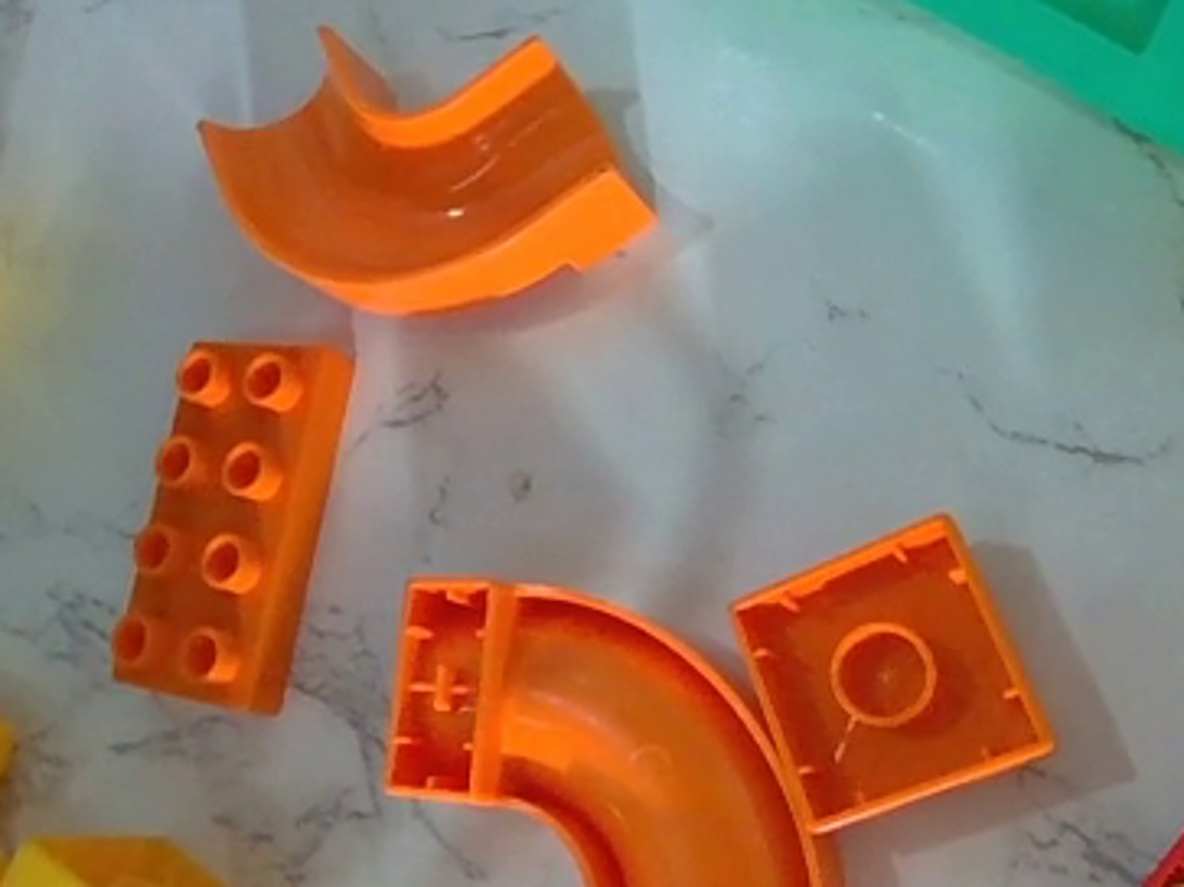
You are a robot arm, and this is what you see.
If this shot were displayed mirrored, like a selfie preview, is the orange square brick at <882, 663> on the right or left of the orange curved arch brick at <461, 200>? left
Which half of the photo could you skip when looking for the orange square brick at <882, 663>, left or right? left
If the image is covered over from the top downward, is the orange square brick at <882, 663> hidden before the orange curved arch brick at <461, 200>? no
